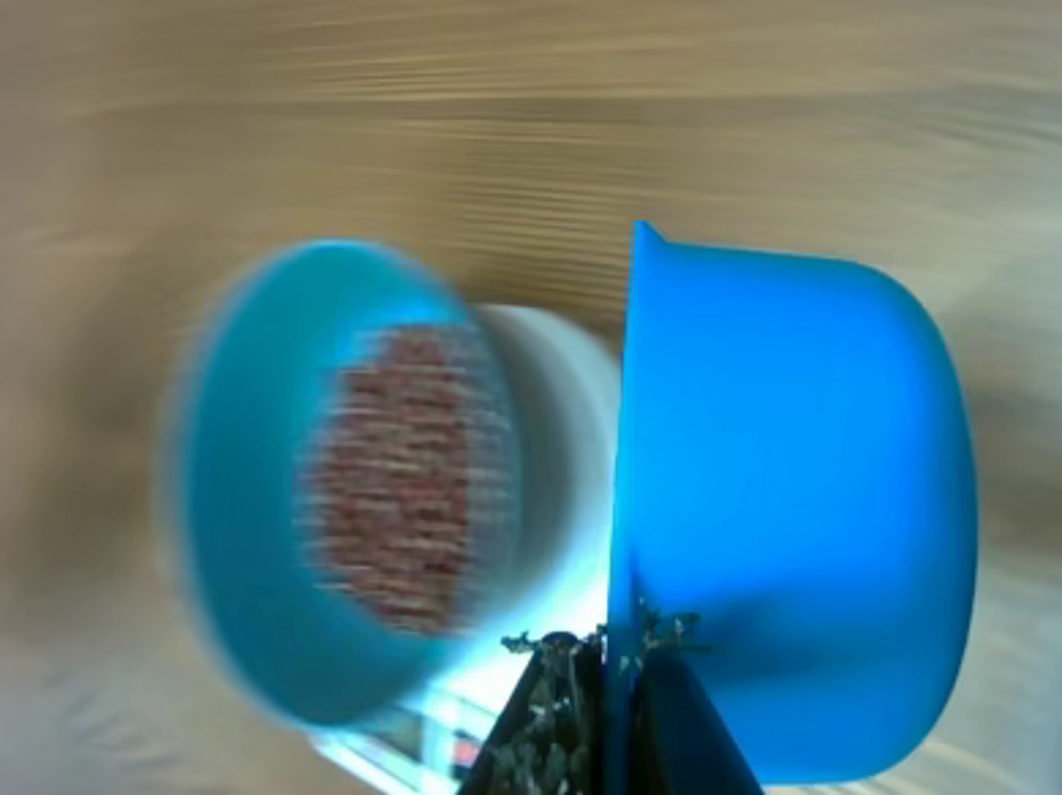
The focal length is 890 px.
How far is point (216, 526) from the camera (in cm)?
34.9
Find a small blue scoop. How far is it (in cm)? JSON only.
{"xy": [793, 453], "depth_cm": 10.3}
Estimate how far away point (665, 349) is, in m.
0.106
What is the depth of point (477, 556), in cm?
32.5
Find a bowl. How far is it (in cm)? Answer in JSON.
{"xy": [328, 665], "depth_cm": 33.3}
